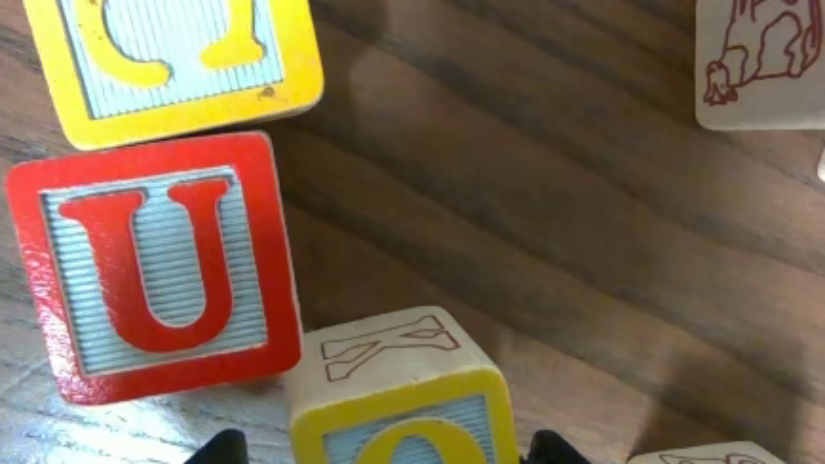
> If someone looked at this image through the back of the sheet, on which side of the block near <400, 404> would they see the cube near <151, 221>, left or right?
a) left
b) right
b)
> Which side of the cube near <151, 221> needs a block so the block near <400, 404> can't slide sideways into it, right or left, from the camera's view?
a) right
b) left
a)
